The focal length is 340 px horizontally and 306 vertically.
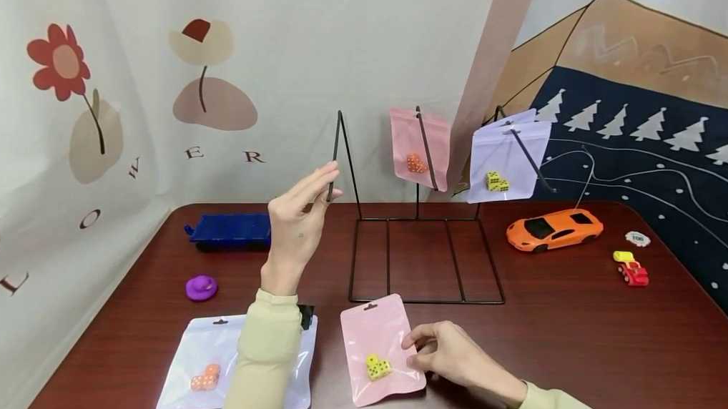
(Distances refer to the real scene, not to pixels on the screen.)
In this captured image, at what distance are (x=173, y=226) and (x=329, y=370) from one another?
1.554 ft

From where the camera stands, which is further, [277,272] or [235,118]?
[235,118]

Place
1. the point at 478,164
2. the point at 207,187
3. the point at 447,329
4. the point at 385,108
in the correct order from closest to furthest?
the point at 447,329, the point at 478,164, the point at 385,108, the point at 207,187

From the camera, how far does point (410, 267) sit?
0.618 m

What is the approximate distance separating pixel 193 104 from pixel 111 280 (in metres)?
0.366

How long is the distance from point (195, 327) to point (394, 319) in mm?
311

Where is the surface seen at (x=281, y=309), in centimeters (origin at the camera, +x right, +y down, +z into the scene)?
(-9.1, 12.9, 37.7)

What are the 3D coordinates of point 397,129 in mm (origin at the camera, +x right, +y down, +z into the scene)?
(52, -131, 529)

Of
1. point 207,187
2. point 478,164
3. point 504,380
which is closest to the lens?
point 504,380

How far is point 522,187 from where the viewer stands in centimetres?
51.8

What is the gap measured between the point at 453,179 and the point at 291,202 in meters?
0.430

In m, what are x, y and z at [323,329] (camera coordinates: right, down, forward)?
(-0.062, 0.214, 0.527)

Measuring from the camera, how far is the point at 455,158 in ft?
2.133

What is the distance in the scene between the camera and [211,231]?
2.130 ft

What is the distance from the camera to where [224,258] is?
64.9 centimetres

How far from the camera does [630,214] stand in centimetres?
67.9

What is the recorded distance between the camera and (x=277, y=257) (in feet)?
1.274

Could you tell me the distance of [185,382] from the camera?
46.6cm

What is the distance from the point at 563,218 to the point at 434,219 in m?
0.241

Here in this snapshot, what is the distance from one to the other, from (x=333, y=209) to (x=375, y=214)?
0.098 metres

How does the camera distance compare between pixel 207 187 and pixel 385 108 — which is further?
pixel 207 187

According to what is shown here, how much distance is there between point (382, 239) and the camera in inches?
26.59

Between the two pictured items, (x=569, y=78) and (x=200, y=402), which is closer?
(x=200, y=402)
